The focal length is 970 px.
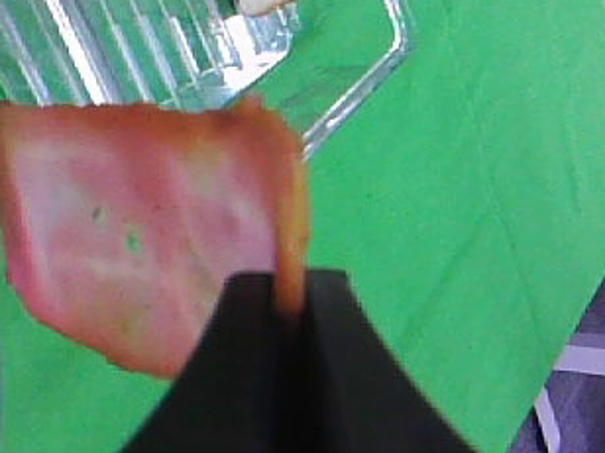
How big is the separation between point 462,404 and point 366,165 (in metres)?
0.13

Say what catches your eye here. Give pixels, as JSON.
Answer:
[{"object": "held bacon", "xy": [142, 228]}]

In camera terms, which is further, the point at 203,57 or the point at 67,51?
the point at 203,57

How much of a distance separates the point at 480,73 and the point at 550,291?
0.438ft

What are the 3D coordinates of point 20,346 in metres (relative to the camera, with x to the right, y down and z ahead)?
(-0.075, 0.032, 0.266)

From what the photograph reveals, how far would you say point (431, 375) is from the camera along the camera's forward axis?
1.429ft

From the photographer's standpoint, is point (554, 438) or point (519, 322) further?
point (554, 438)

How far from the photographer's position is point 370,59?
1.061 ft

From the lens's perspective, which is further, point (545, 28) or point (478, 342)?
point (545, 28)

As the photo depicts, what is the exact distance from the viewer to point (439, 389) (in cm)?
44.2

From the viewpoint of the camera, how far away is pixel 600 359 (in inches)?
79.48

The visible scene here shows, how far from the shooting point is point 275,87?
331 millimetres

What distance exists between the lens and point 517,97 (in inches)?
19.85

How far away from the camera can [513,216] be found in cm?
50.0

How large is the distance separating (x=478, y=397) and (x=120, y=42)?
0.26m

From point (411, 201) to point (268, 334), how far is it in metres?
0.33

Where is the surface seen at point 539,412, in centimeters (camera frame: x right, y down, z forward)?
(51.5, 39.9, 222.1)

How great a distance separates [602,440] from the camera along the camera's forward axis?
2.50m
